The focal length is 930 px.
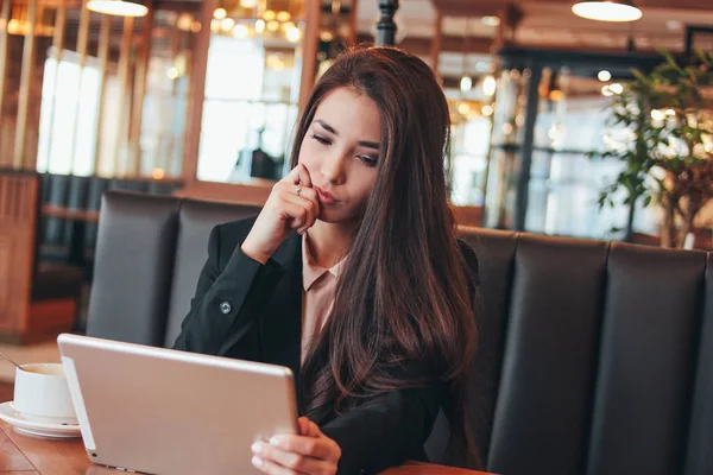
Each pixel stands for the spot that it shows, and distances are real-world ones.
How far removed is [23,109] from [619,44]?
6932mm

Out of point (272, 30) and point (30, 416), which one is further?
point (272, 30)

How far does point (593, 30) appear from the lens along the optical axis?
11.0 metres

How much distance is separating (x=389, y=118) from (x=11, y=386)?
0.69 meters

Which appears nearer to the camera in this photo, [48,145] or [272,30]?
[272,30]

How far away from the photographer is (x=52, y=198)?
843 cm

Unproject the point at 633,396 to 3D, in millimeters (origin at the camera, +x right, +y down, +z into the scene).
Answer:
(552, 316, 1841)

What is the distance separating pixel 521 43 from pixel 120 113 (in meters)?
5.12

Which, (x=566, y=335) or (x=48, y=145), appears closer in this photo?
(x=566, y=335)

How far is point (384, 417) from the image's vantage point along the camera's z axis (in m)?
1.20

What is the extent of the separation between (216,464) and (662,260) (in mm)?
1177

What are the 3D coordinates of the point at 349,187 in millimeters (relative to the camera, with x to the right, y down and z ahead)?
(-10, -77, 1417)

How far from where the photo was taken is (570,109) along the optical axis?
10.1 metres

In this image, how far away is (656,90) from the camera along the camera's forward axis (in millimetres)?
2762

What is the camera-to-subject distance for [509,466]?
6.16 feet

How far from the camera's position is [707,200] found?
8.51 feet

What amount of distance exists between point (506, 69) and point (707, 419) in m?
8.11

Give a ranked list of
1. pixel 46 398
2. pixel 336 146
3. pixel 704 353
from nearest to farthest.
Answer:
pixel 46 398 → pixel 336 146 → pixel 704 353

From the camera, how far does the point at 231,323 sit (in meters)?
1.42

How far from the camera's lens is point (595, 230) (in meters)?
10.3

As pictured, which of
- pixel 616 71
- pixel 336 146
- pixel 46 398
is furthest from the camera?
pixel 616 71

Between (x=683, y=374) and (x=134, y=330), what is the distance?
1162 mm

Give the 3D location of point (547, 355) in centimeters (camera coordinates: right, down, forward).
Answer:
(39, 24, 188)
